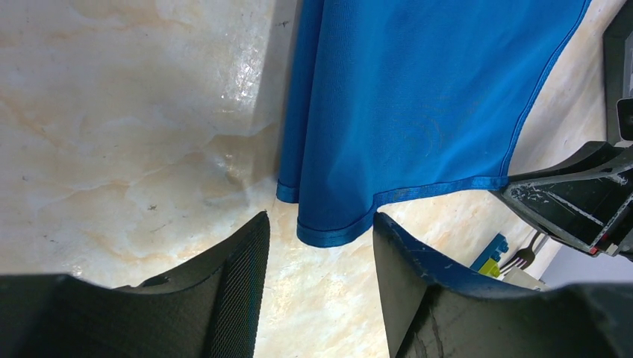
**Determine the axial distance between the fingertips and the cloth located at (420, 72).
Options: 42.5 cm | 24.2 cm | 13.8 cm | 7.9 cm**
7.9 cm

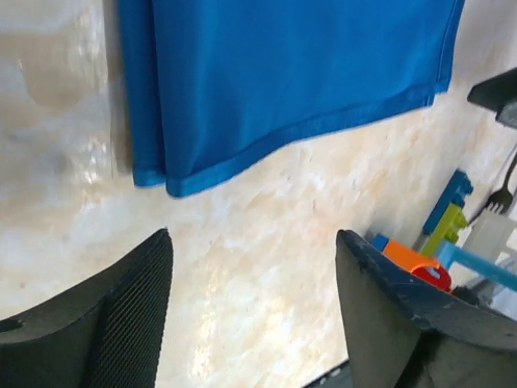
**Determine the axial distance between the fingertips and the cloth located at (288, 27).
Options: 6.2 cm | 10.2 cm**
10.2 cm

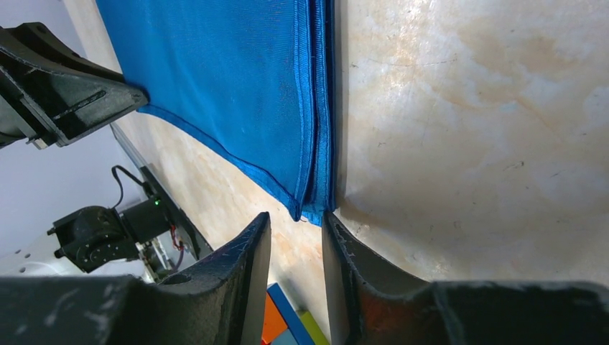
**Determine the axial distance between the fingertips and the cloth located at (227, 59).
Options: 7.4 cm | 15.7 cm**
7.4 cm

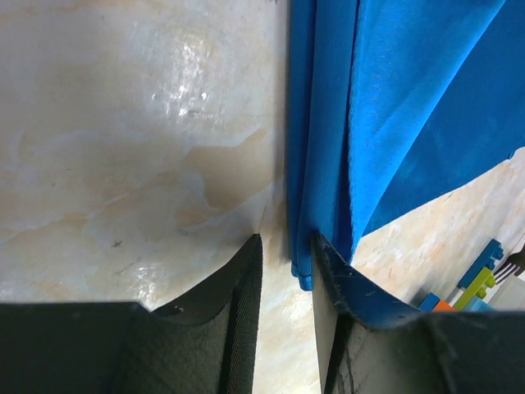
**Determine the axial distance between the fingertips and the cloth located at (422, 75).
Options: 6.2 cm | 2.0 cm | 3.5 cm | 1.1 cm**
6.2 cm

